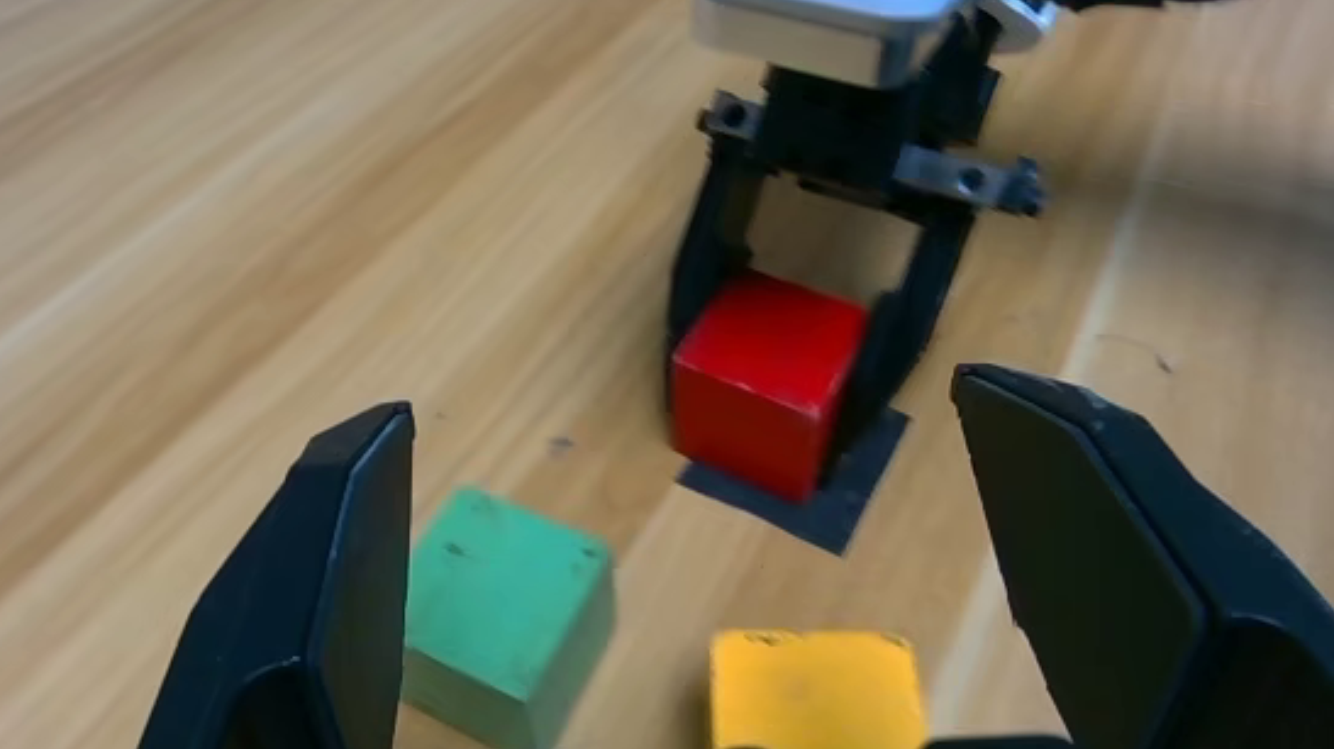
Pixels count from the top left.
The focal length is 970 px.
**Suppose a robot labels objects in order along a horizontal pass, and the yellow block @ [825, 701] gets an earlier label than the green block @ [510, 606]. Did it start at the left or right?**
Right

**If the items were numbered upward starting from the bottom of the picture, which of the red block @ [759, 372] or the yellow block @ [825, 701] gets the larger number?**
The red block

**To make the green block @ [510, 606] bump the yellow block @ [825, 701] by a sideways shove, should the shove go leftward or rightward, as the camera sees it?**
Rightward

